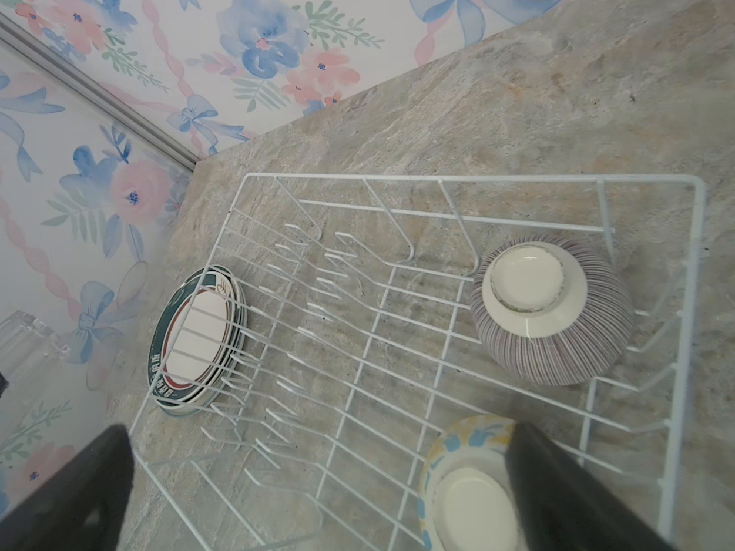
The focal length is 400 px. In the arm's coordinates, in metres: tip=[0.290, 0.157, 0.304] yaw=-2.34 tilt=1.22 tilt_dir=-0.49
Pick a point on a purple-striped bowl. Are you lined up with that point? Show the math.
Purple-striped bowl: pixel (554, 351)
Spot straight below the gripper: (561, 509)
Error right in the image ≈ 0.035 m
Error up in the image ≈ 0.080 m
Image right, in the arm's axes = (cos(yaw), sin(yaw)) = (cos(-2.34), sin(-2.34)) = (-0.696, -0.718)
Image up, in the arm's axes = (-sin(yaw), cos(yaw)) = (0.718, -0.696)
Move = error right × image right + error up × image up = 0.035 × (-0.696, -0.718) + 0.080 × (0.718, -0.696) = (0.033, -0.081) m
New position = tip + move = (0.290, 0.157) + (0.033, -0.081) = (0.323, 0.076) m
Distance to move = √(0.033² + (-0.081)²) = 0.087 m
Lined up (within 0.02 m)? 0.087 ≥ 0.02, so no
